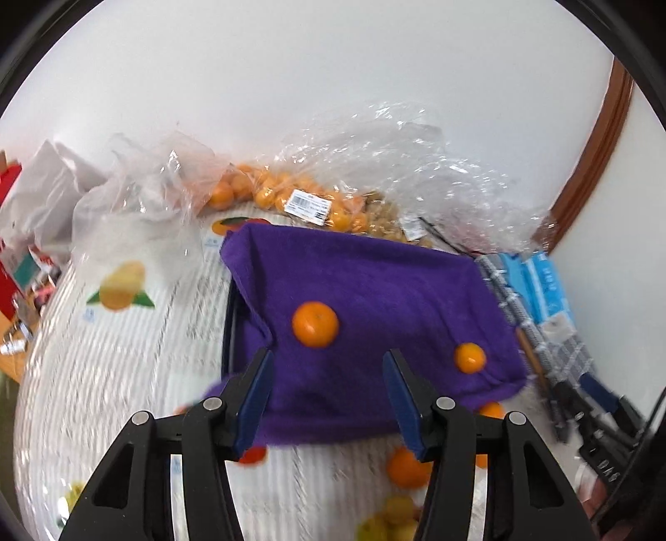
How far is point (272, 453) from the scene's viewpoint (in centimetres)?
16.3

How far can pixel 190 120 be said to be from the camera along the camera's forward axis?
296 mm

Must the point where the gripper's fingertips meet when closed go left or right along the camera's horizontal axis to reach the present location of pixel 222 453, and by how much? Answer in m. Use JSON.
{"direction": "left", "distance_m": 0.031}

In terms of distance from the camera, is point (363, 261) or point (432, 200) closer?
point (363, 261)

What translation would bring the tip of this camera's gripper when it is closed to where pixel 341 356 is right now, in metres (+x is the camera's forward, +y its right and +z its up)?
(0.097, 0.012, -0.026)

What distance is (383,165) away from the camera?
14.20 inches

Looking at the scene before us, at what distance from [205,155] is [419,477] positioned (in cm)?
38.1

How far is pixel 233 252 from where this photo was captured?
0.761 ft

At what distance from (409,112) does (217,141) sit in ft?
1.031

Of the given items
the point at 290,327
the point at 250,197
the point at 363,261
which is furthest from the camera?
the point at 250,197

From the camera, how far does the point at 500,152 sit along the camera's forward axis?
371 millimetres

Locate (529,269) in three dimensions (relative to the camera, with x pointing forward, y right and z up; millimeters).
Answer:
(376, 384, 37)

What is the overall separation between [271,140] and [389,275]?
10.71 inches

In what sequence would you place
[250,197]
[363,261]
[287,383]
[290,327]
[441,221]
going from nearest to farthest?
[287,383], [290,327], [363,261], [250,197], [441,221]

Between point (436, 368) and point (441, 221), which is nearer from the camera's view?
point (436, 368)

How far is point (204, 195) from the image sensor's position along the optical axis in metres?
0.264

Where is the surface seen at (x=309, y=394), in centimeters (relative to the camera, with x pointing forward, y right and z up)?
(19.7, -1.5, -8.7)

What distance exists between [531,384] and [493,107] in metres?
0.470

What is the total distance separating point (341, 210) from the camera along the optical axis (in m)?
0.335

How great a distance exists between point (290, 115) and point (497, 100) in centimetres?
37.4

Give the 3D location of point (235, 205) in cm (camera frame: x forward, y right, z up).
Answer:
(33.5, -13.3, 11.9)

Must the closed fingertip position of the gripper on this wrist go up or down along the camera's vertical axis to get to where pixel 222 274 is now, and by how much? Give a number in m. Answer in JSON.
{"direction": "up", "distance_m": 0.050}

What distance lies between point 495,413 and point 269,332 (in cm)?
23.9

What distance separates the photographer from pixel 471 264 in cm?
33.6

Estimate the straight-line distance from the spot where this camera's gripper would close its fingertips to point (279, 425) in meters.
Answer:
0.065

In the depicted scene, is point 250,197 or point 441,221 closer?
point 250,197

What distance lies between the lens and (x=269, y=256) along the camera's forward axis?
267 mm
